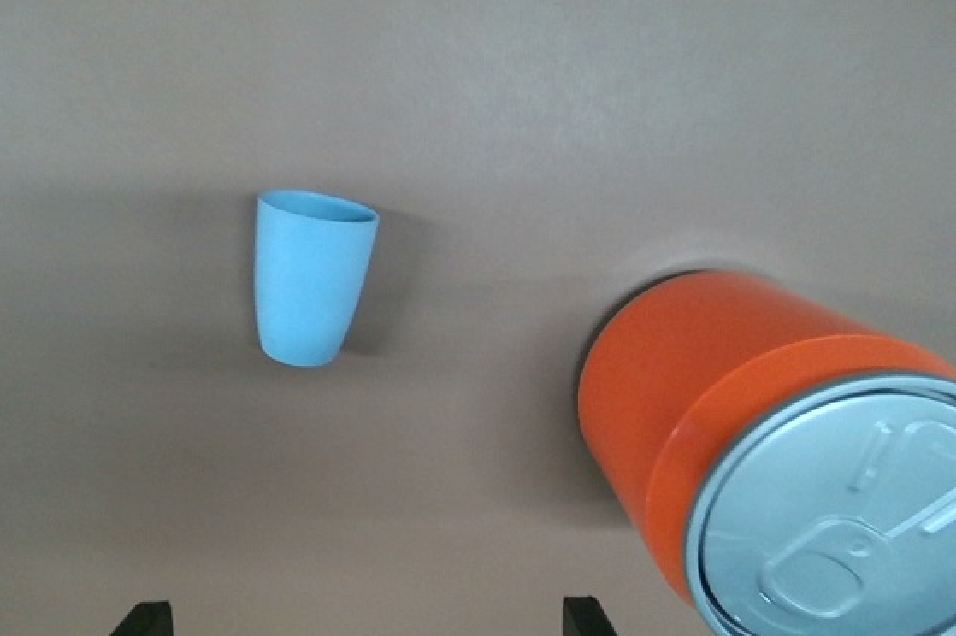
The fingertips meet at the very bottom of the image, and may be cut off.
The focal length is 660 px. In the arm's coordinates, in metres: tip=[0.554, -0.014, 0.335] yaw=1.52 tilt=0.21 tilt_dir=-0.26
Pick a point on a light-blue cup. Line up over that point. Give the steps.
Light-blue cup: at (315, 238)
Going straight down, the gripper lands at: (413, 304)
Offset right in the image ≈ -0.058 m
Offset up in the image ≈ 0.056 m
Image right, in the arm's axes = (cos(yaw), sin(yaw)) = (cos(1.52), sin(1.52)) = (0.051, 0.999)
Image up, in the arm's axes = (-sin(yaw), cos(yaw)) = (-0.999, 0.051)
Move = offset right * image right + offset up * image up = -0.058 * (0.051, 0.999) + 0.056 * (-0.999, 0.051) = (-0.059, -0.055) m
Target = tip + move = (0.554, -0.014) + (-0.059, -0.055) = (0.495, -0.069) m
Distance to move = sqrt((-0.059)^2 + (-0.055)^2) = 0.081 m
Lined up already (within 0.02 m)? 0.081 >= 0.02, so no
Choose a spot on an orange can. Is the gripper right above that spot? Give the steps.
Orange can: at (772, 438)
Going straight down, the gripper lands at: (413, 304)
Offset right in the image ≈ 0.170 m
Offset up in the image ≈ -0.017 m
Image right, in the arm's axes = (cos(yaw), sin(yaw)) = (cos(1.52), sin(1.52)) = (0.051, 0.999)
Image up, in the arm's axes = (-sin(yaw), cos(yaw)) = (-0.999, 0.051)
Move = offset right * image right + offset up * image up = 0.170 * (0.051, 0.999) + (-0.017) * (-0.999, 0.051) = (0.026, 0.169) m
Target = tip + move = (0.554, -0.014) + (0.026, 0.169) = (0.580, 0.155) m
Distance to move = sqrt(0.026^2 + 0.169^2) = 0.171 m
Lined up (within 0.02 m)? 0.171 >= 0.02, so no
